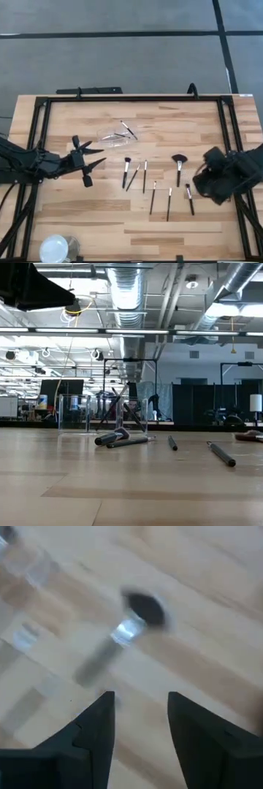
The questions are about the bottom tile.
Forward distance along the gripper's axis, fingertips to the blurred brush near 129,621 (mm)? 220 mm
